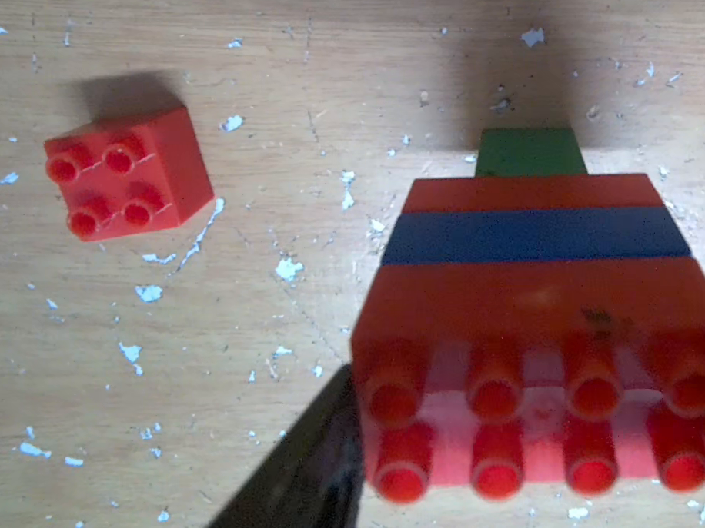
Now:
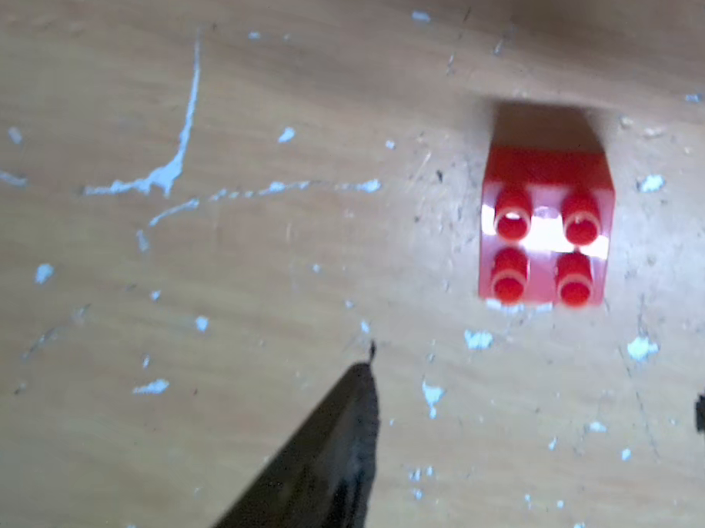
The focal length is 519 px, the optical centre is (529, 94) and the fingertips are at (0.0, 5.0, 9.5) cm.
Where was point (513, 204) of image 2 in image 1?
[60, 152]
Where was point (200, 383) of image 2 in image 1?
out of view
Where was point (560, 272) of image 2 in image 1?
[119, 202]
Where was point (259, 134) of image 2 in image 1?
out of view
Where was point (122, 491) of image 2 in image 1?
out of view
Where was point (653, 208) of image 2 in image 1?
[243, 143]
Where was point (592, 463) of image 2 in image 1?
[293, 386]
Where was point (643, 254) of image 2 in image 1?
[254, 185]
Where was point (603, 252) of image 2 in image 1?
[163, 179]
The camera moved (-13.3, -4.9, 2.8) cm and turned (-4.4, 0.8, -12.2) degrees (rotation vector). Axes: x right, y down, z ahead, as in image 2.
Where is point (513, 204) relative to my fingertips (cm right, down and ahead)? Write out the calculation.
In image 1: (60, 152)
Lens distortion: small
With the camera's turn undone = (60, 152) rotated by (4.4, -0.8, 12.2) degrees = (48, 10)
Shift in x = 48 - 513 = -465 px
Pixels from centre = 48 - 529 = -481 px
Depth = (focal length * move right - pixels from centre * move ahead) / shift = (519 * (-13.3) - (-481) * 2.8) / (-465) = (-6902.7 - (-1346.8)) / (-465) = -5555.9 / (-465) = 11.9 cm
Right of the camera = (x - centre x) * depth / focal length = (513 - 529) * 11.9 / 519 = -0.4 cm
Down from the camera = (y - centre y) * depth / focal length = (204 - 94) * 11.9 / 519 = 2.5 cm
From the fingertips = (right, down, depth) - fingertips = (-0.4, 2.5, 11.9) - (0.0, 5.0, 9.5) = (-0.4, -2.5, 2.4) cm
Between the fingers? no
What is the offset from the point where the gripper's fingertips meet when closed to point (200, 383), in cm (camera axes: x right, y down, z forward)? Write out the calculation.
In image 1: out of view, so can't triangulate
Estimated depth ≈ 16.5 cm
Right of the camera ≈ -10.5 cm
Down from the camera ≈ 8.7 cm
From the fingertips = (right, down, depth) - fingertips = (-10.5, 8.7, 16.5) - (0.0, 5.0, 9.5) = (-10.5, 3.7, 7.0) cm
Between the fingers? no
